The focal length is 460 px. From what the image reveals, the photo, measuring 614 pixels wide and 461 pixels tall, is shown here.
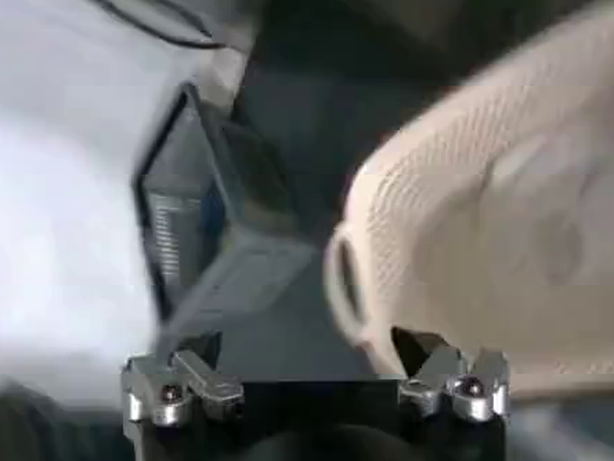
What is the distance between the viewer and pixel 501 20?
524 mm

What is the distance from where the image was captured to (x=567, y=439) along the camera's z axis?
436 mm

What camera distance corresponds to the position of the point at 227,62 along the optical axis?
3.012 feet

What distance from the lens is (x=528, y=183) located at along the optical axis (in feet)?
1.508

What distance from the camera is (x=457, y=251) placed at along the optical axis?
1.678ft
